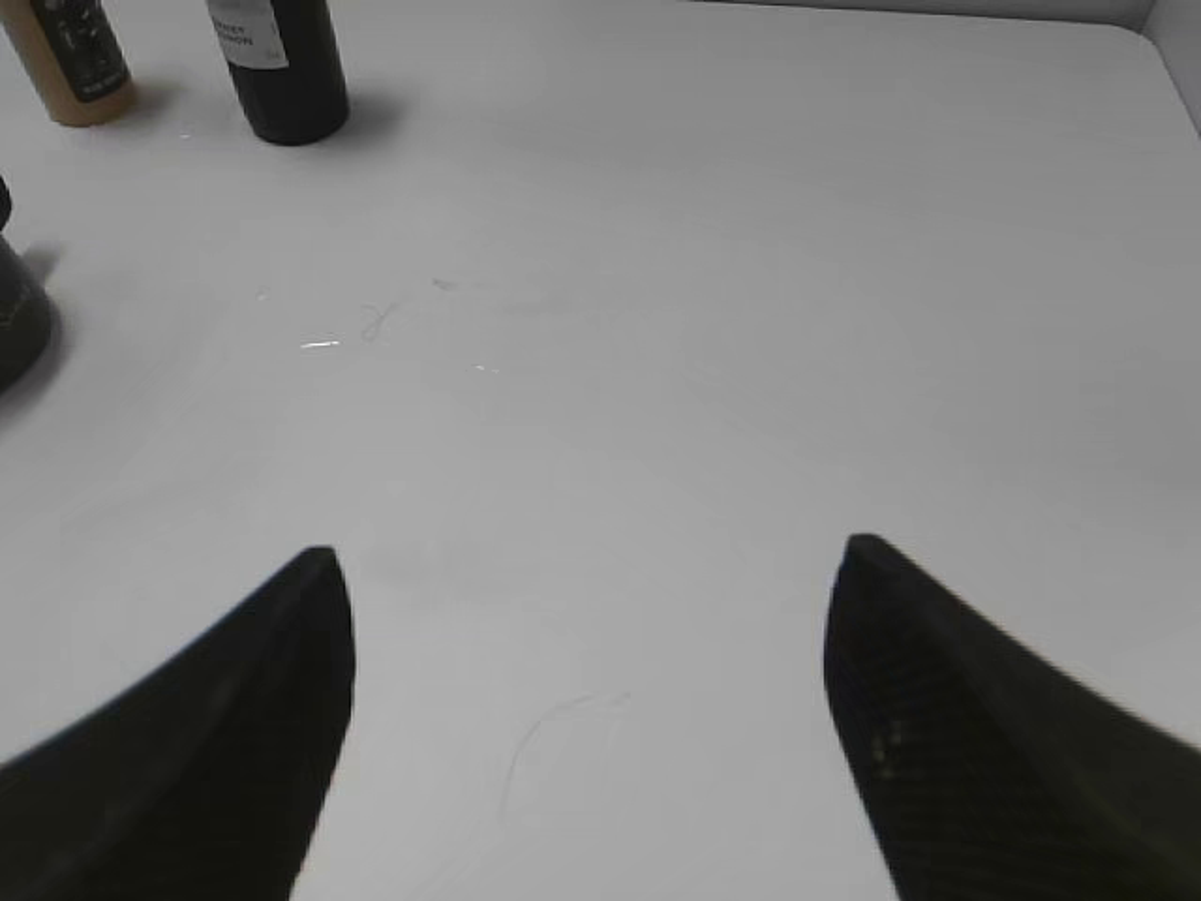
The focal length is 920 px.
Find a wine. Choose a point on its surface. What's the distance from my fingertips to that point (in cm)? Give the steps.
Where the fingertips would meet: at (595, 609), depth ≈ 12.1 cm
Wine: at (284, 76), depth ≈ 49.6 cm
Ahead = object depth - fingertip depth = 49.6 - 12.1 = 37.5 cm
Right of the fingertips ≈ -17.0 cm
Down from the fingertips ≈ -20.7 cm
Distance = √(ahead² + right² + down²) = √(37.5² + (-17.0)² + (-20.7)²) = 46.1 cm
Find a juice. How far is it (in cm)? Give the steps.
Pixel: (68, 68)
Opposite edges: (26, 73), (114, 36)
Apparent size = √((114 - 26)² + (73 - 36)²) = 95 px
True size ≈ 5.2 cm
Depth = focal length × true size / apparent size = 920 × 5.2 / 95 = 50.4 cm
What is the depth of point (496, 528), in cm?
36.6
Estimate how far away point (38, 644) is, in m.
0.336
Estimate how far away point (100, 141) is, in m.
0.531
